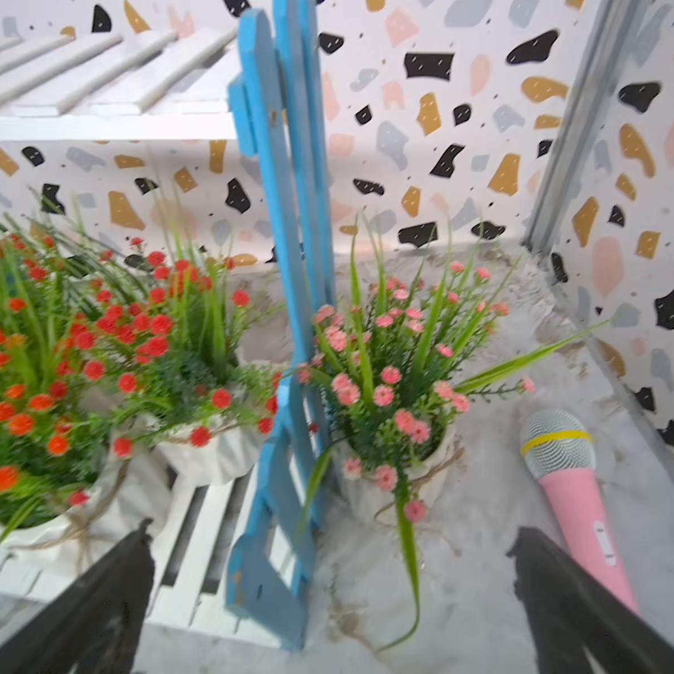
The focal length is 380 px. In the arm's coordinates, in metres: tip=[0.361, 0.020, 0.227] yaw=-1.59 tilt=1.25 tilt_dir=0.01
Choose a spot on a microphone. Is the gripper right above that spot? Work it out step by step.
Microphone: at (574, 501)
Where the gripper would land: (364, 663)
Gap right in the picture ≈ 0.152 m
Gap up in the picture ≈ 0.080 m
Picture right, in the arm's axes = (cos(yaw), sin(yaw)) = (cos(-1.59), sin(-1.59)) = (-0.019, -1.000)
Picture up, in the arm's axes = (-sin(yaw), cos(yaw)) = (1.000, -0.019)
Move = gap right × picture right + gap up × picture up = 0.152 × (-0.019, -1.000) + 0.080 × (1.000, -0.019) = (0.077, -0.154) m
Target = tip + move = (0.361, 0.020) + (0.077, -0.154) = (0.438, -0.134) m
Length of the move = √(0.077² + (-0.154)²) = 0.172 m
Lined up (within 0.02 m)? 0.172 ≥ 0.02, so no
